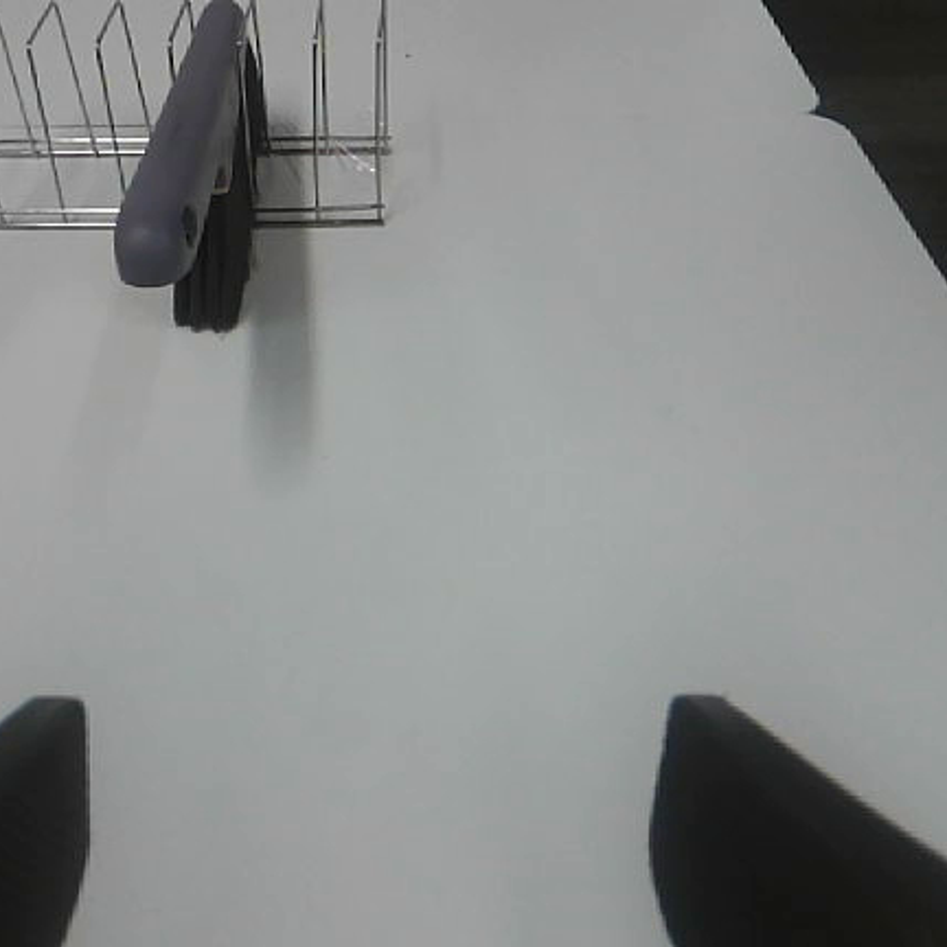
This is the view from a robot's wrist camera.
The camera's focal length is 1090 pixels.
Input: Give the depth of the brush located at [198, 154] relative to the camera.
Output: 45.2 centimetres
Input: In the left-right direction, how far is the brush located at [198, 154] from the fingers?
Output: left by 6.3 centimetres
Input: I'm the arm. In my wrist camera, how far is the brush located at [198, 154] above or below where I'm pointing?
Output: up by 3.9 centimetres
